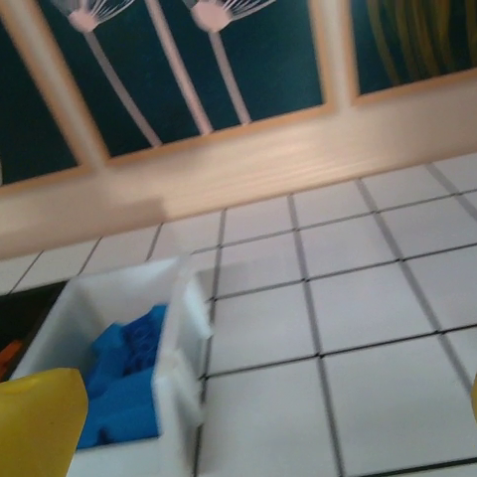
left or right to line up w/ the white container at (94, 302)?

left

Along the gripper's axis, how far is the white container ahead of the jaws? Give it in centimetres.

23.9

